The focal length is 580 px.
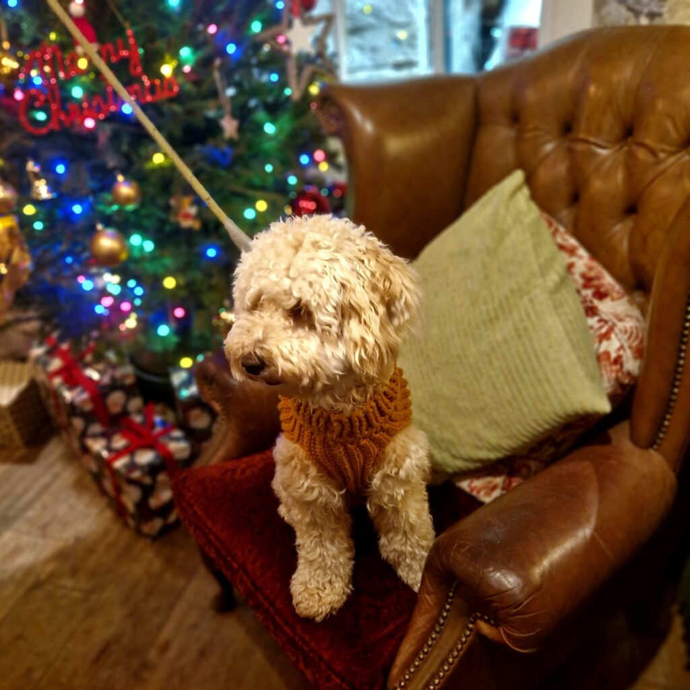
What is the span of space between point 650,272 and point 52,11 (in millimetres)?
1714

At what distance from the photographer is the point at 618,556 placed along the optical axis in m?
0.90

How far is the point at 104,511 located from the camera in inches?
75.8

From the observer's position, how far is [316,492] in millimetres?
956

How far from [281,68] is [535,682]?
1.91 m

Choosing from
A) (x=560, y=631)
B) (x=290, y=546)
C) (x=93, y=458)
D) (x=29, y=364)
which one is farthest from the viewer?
(x=29, y=364)

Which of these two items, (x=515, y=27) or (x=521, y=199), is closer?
(x=521, y=199)

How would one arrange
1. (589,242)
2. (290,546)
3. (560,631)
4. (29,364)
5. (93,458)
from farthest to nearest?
(29,364), (93,458), (589,242), (290,546), (560,631)

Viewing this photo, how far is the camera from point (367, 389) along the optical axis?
89 centimetres

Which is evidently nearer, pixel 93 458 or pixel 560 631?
pixel 560 631

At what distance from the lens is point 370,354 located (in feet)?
2.61

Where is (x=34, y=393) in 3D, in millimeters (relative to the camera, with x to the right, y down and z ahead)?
(-1209, 187, 2268)

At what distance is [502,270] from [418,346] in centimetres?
22

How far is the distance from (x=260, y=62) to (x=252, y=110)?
0.51 feet

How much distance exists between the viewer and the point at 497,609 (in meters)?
0.79

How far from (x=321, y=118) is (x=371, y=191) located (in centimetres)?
47

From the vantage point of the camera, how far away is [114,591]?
5.41 ft

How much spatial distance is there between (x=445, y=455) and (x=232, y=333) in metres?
0.54

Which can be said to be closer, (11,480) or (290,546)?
(290,546)

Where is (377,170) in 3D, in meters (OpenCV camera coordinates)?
(0.08, -0.44, 1.46)

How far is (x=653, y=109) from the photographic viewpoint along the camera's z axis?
1175mm

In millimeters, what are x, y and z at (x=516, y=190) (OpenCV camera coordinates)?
(364, -328, 1237)

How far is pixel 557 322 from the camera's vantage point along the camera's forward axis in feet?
3.43
